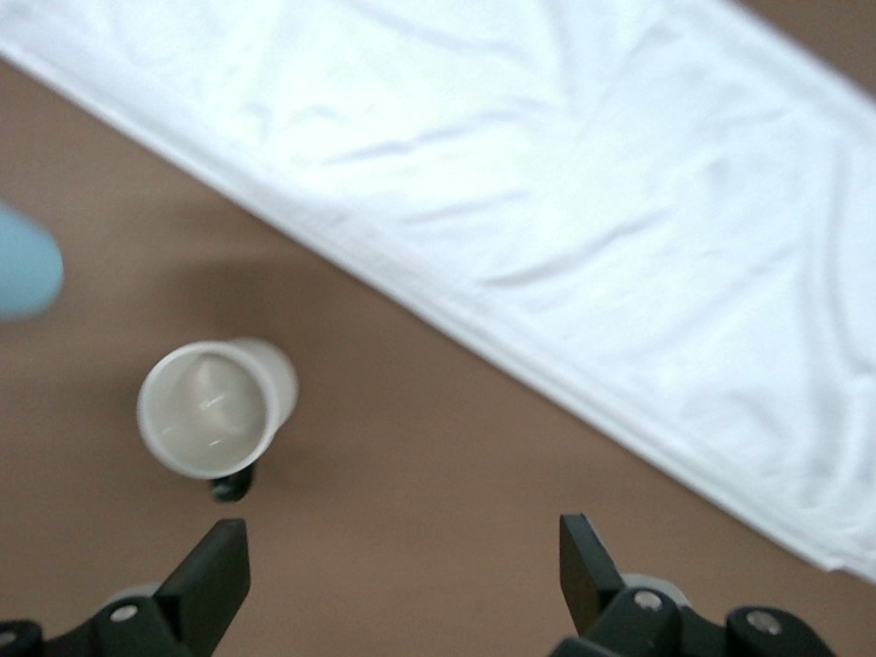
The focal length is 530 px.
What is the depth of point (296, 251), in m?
0.44
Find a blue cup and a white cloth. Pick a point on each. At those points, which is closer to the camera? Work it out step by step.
Blue cup: pixel (32, 266), depth: about 39.0 cm
White cloth: pixel (619, 192), depth: about 44.2 cm
Depths: 39.0 < 44.2
Answer: blue cup
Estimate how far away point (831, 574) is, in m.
0.48
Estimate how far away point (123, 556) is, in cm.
45.4
